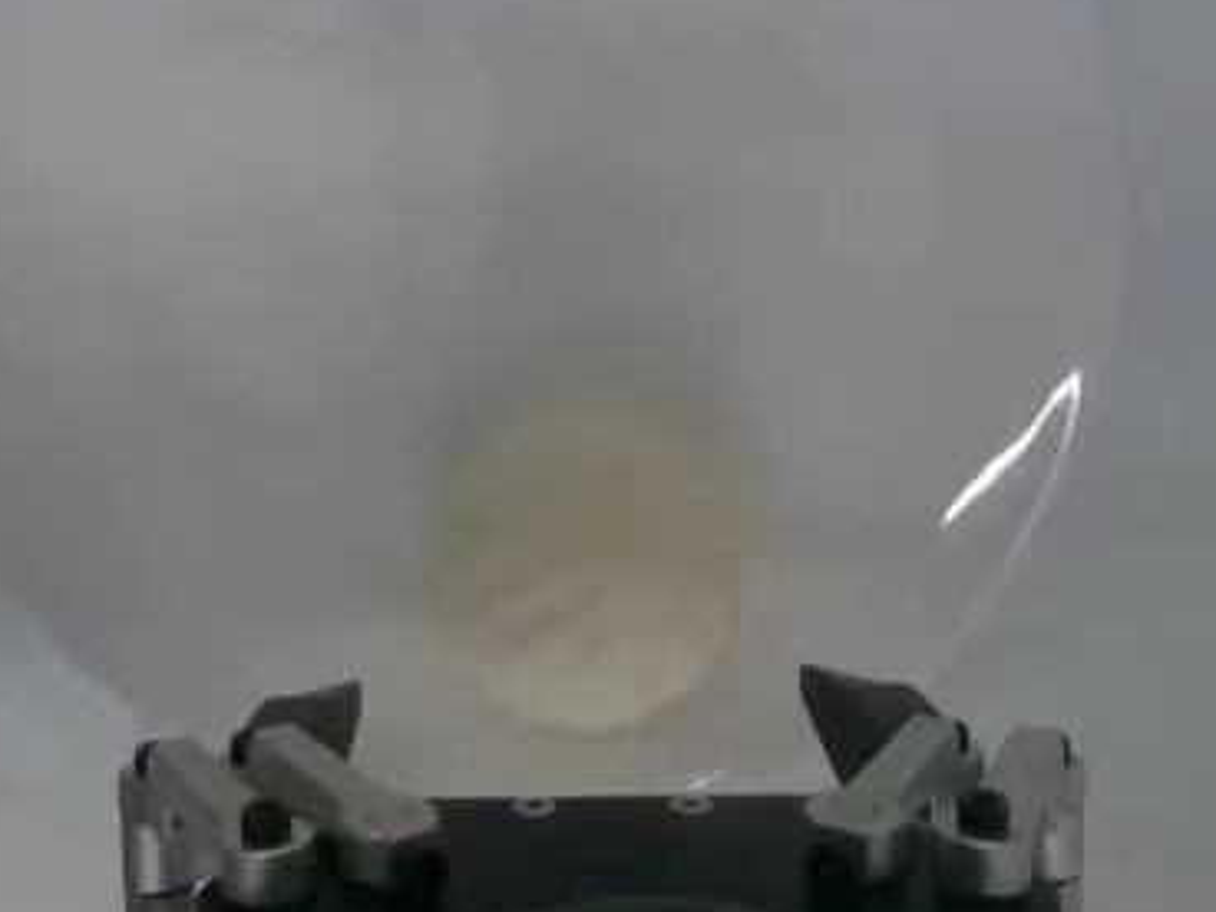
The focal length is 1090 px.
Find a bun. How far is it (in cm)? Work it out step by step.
Location: (589, 563)
Edges: (593, 394), (593, 731)
Apparent size = 731 - 394 = 337 px
Physical size: about 8.8 cm
Distance = focal length * physical size / apparent size = 1090 * 8.8 / 337 = 28.5 cm
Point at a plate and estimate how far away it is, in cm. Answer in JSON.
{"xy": [133, 315], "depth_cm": 25.1}
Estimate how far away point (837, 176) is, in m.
0.293
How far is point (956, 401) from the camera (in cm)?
30.4
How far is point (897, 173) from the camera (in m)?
0.295
